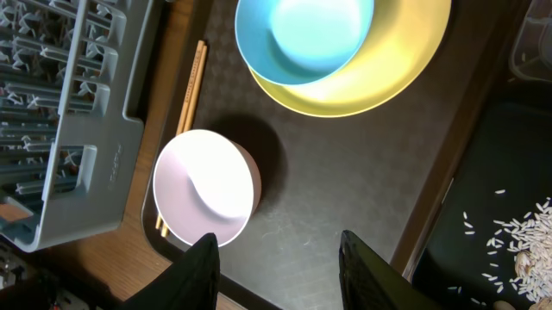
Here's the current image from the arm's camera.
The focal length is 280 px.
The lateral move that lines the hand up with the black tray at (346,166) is 70 mm to the right.
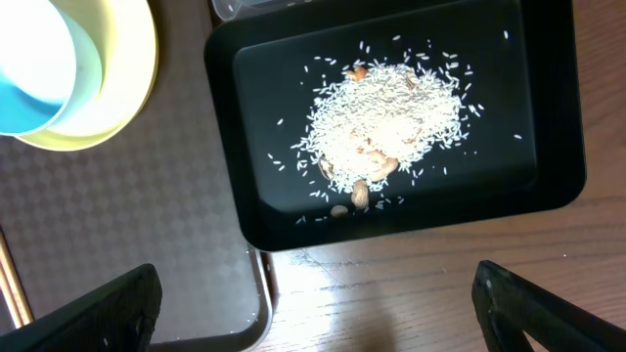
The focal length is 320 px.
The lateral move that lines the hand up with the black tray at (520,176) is 184 mm to the right.
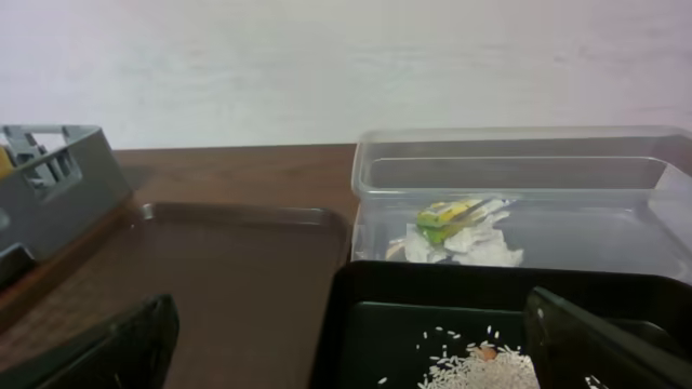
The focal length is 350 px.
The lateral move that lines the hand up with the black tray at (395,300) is 45 mm to the right.
